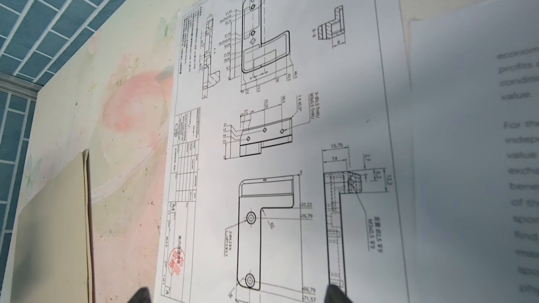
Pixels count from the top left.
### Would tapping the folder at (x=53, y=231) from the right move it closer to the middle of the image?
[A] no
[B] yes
A

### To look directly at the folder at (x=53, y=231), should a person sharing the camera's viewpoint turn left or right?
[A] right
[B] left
B

